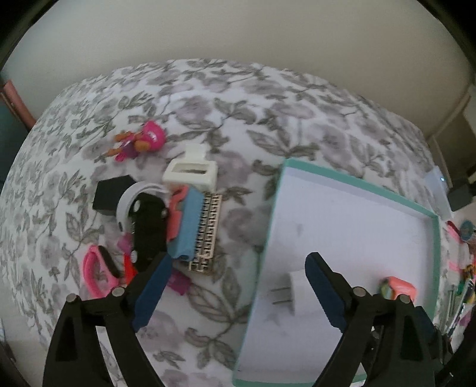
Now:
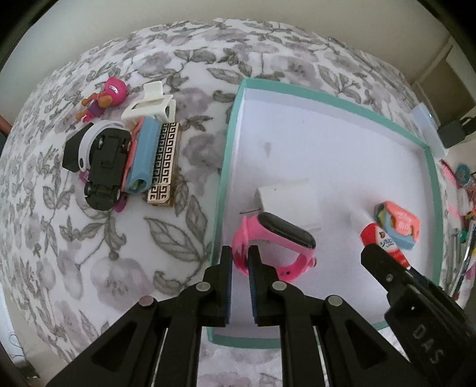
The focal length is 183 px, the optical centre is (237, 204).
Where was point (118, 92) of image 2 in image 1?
[156, 140]
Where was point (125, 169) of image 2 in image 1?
[167, 237]
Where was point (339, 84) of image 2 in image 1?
[366, 158]
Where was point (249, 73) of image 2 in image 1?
[288, 143]
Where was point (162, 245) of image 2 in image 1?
[197, 307]
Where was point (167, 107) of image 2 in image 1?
[210, 177]
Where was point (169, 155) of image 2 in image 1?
[211, 229]
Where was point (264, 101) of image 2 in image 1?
[300, 178]
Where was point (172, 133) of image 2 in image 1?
[214, 206]
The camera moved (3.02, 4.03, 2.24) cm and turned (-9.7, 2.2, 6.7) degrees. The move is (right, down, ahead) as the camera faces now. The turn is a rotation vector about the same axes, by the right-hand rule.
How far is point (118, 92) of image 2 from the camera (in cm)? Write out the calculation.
Same point in image 1: (156, 140)
Lens distortion: too large to triangulate
Depth ≈ 15.8 cm
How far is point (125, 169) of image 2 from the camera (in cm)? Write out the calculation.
Same point in image 1: (167, 237)
Lens distortion: too large to triangulate
Depth ≈ 13.7 cm
